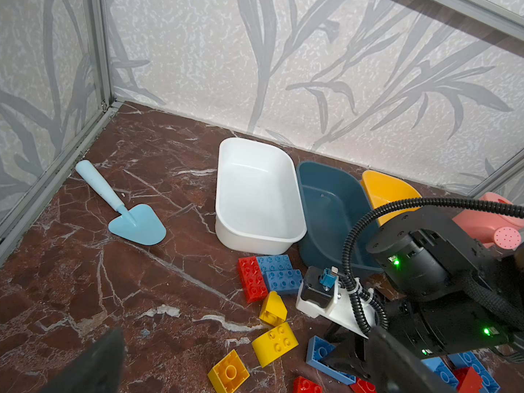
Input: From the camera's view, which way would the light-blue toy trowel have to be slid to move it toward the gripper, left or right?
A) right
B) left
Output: A
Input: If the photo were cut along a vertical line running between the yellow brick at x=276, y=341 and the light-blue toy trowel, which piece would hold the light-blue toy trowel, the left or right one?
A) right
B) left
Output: B
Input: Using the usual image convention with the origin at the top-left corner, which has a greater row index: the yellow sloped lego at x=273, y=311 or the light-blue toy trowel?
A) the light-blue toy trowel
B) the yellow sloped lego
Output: B
